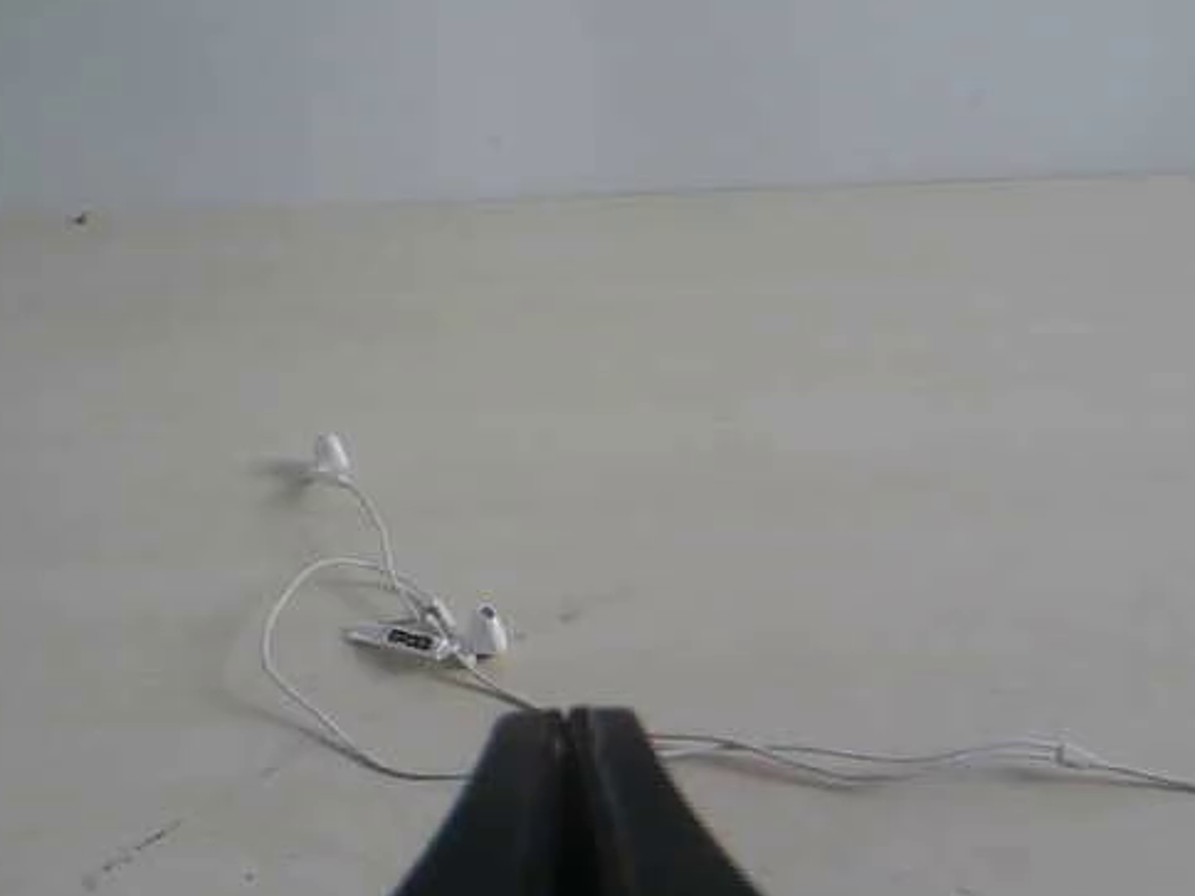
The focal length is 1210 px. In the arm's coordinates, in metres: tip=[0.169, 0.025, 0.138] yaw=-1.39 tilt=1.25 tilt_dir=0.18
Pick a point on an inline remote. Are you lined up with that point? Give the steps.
Inline remote: pixel (408, 640)
Spot straight below the gripper: below the picture
Error right in the picture ≈ -0.047 m
Error up in the picture ≈ 0.197 m
Picture right, in the arm's axes = (cos(yaw), sin(yaw)) = (cos(-1.39), sin(-1.39)) = (0.180, -0.984)
Picture up, in the arm's axes = (-sin(yaw), cos(yaw)) = (0.984, 0.180)
Move = error right × picture right + error up × picture up = -0.047 × (0.180, -0.984) + 0.197 × (0.984, 0.180) = (0.185, 0.082) m
Goal = tip + move = (0.169, 0.025) + (0.185, 0.082) = (0.354, 0.107) m
Length of the move = √(0.185² + 0.082²) = 0.202 m
Lined up (within 0.02 m)? 0.202 ≥ 0.02, so no
